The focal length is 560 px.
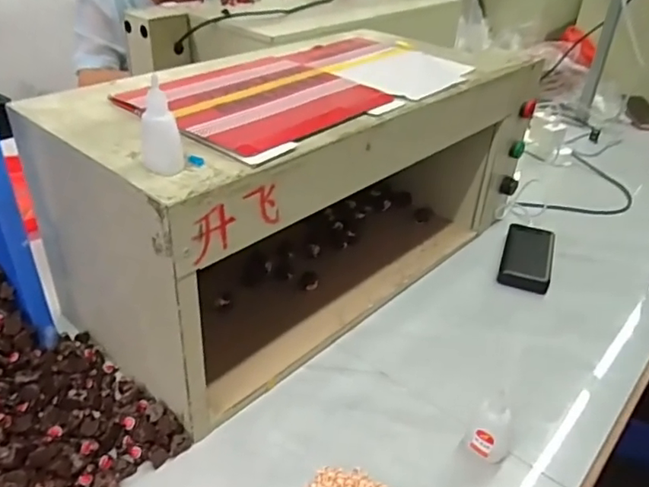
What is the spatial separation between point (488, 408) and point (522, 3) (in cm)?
140.7

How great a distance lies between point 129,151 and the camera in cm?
49.4

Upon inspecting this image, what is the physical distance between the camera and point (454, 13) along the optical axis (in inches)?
48.98

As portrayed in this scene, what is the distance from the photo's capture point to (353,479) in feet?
1.771

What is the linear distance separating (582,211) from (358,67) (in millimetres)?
524

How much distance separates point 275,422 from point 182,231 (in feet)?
0.848

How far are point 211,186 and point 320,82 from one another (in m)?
0.267

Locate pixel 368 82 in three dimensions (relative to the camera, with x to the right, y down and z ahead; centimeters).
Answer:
(5.3, -19.3, 66.7)

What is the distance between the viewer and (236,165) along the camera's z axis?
479 mm

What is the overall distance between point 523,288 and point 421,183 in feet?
0.879

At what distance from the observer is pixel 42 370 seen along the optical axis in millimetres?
599

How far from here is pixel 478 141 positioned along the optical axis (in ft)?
2.800

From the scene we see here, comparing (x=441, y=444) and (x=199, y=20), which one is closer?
(x=441, y=444)

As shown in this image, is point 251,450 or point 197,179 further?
point 251,450

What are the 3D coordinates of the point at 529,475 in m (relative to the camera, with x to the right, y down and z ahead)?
(0.205, 0.232, 0.556)

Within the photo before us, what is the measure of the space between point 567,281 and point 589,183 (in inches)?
14.22

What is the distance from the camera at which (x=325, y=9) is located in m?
1.060

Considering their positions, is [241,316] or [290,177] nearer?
[290,177]

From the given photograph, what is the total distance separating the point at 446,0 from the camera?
1.225 m

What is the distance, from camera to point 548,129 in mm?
1154

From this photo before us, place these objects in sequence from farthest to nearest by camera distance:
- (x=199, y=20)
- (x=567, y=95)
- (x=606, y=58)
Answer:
(x=567, y=95)
(x=606, y=58)
(x=199, y=20)

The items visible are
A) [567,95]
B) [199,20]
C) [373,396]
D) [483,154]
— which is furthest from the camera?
[567,95]

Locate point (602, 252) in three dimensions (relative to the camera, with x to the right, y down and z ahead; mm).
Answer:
(450, 14, 900)
